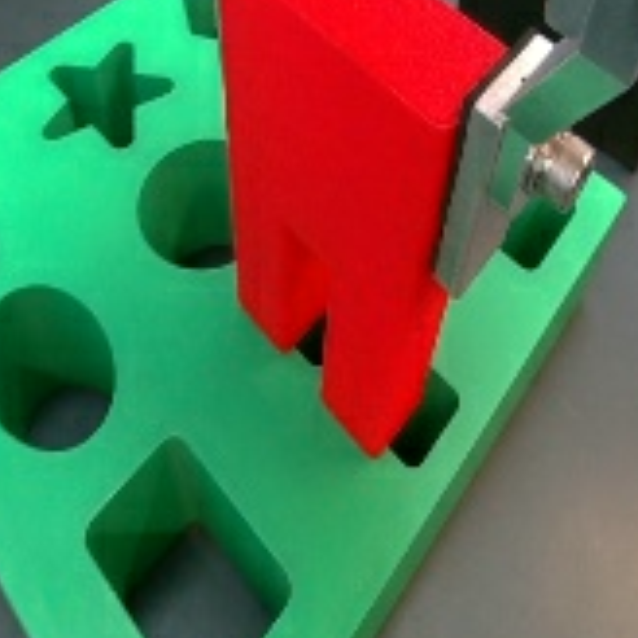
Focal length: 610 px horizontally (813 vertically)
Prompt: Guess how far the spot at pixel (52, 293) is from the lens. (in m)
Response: Around 0.215 m

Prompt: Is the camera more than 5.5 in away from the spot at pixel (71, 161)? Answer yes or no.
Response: Yes

